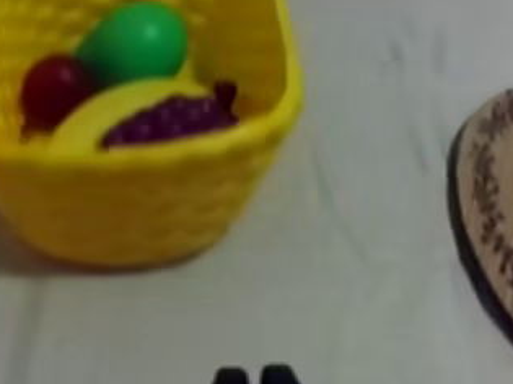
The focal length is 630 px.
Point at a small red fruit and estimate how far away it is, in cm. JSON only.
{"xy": [54, 85], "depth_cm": 38.4}
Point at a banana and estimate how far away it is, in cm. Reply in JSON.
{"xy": [119, 101], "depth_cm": 35.4}
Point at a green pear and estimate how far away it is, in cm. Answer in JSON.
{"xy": [134, 38], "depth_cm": 39.5}
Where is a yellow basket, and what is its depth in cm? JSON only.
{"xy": [134, 202], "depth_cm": 29.3}
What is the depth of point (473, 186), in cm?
39.8
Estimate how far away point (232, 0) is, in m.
0.41
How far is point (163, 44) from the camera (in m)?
0.40
